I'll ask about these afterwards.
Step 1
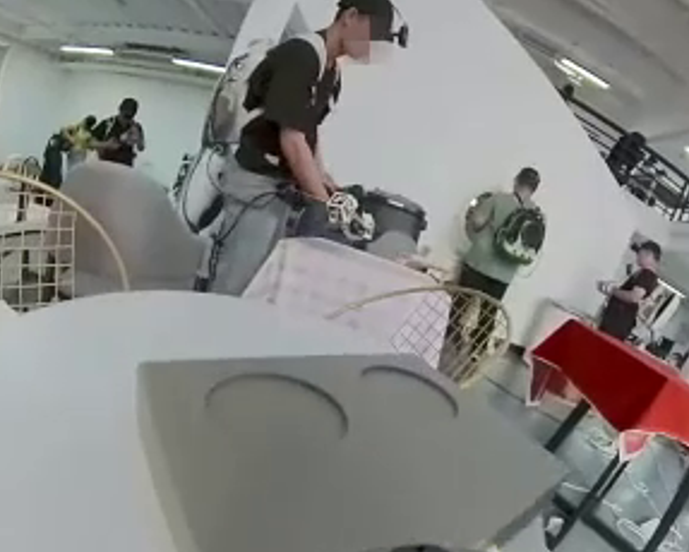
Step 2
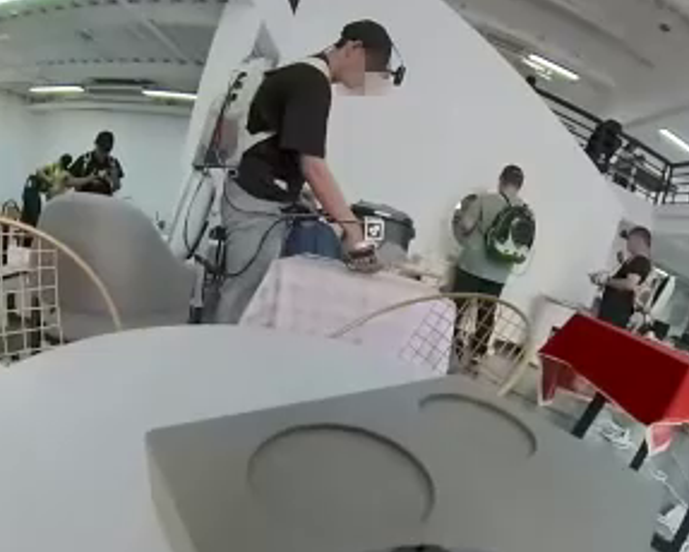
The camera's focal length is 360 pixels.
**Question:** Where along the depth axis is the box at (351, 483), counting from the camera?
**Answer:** About 0.13 m

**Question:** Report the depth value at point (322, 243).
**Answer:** About 2.51 m

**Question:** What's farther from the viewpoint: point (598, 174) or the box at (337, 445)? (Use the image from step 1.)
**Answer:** Point (598, 174)

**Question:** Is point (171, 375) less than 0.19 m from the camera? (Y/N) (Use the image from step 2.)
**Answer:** N

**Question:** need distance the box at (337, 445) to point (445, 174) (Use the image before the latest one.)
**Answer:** About 3.51 m

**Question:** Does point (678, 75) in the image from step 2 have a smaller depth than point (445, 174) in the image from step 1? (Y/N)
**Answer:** N

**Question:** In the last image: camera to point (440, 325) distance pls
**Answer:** About 1.16 m

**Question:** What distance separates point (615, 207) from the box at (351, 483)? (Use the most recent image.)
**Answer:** About 4.48 m

